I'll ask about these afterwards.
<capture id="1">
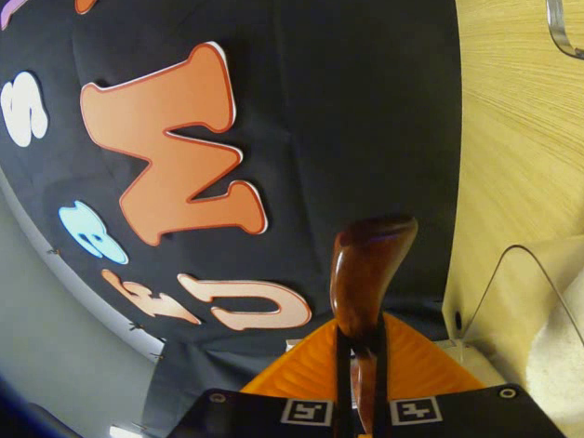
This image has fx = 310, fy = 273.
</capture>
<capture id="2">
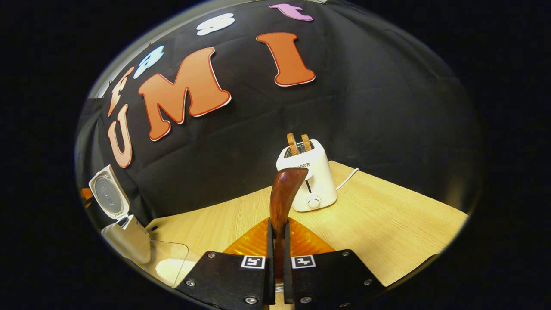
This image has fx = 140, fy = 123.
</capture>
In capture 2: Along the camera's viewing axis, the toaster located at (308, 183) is 30.0 cm out.
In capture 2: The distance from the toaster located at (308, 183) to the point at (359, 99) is 45.1 cm.
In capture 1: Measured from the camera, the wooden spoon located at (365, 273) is 9.9 cm away.
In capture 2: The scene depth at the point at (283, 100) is 43.9 cm.
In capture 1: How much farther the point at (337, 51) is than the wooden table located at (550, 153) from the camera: 15.6 cm.
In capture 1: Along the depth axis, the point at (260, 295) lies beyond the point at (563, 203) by 47.8 cm.
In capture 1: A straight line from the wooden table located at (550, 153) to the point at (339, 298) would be 30.8 cm long.
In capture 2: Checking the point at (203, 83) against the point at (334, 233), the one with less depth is the point at (334, 233).
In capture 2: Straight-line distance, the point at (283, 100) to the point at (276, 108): 4.4 cm.
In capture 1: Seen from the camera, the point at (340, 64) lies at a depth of 39.4 cm.
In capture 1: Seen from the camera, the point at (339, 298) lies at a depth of 10.8 cm.
